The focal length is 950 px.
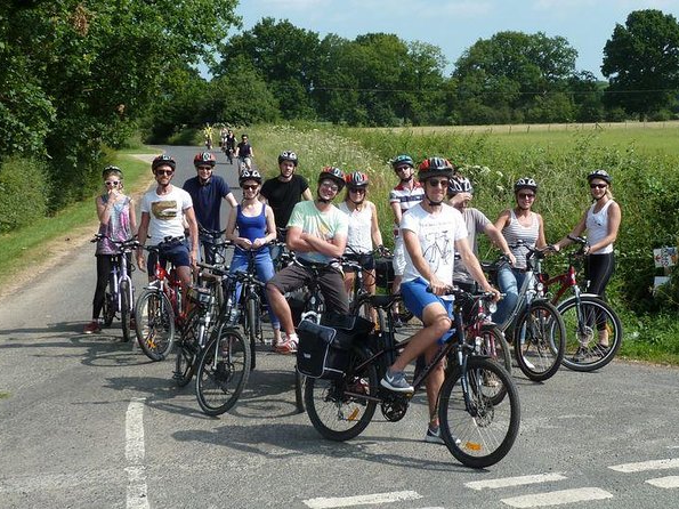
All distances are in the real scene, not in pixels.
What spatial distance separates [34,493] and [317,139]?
29.2 meters

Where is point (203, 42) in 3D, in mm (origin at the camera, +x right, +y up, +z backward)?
(-5361, 8359, -37717)

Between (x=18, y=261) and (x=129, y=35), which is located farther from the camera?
(x=129, y=35)

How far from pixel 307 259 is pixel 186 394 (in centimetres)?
161

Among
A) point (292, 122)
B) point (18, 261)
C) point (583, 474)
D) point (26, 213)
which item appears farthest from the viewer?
point (292, 122)

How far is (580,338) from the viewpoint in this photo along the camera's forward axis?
9.35 m

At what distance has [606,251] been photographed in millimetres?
9964

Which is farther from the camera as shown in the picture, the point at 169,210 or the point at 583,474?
the point at 169,210

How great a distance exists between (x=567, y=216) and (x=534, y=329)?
671cm

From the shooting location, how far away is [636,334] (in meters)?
11.1

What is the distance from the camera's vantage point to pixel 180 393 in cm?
839

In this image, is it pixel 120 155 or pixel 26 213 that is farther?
pixel 120 155

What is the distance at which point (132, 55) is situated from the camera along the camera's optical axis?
3165 centimetres

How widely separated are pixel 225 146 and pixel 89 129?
25234 millimetres

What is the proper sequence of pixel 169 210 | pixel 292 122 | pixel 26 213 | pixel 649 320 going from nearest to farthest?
pixel 169 210
pixel 649 320
pixel 26 213
pixel 292 122

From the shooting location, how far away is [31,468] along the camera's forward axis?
251 inches

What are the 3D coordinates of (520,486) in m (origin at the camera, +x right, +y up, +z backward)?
(1.12, -1.43, -5.87)

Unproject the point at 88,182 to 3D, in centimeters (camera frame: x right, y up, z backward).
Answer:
(-938, 271, -3575)

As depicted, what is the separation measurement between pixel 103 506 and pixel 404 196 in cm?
630

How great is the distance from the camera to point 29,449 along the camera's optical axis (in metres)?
6.82

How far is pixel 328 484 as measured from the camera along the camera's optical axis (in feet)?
19.6

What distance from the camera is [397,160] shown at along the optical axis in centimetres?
1106

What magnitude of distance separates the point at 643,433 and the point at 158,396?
4.02 metres
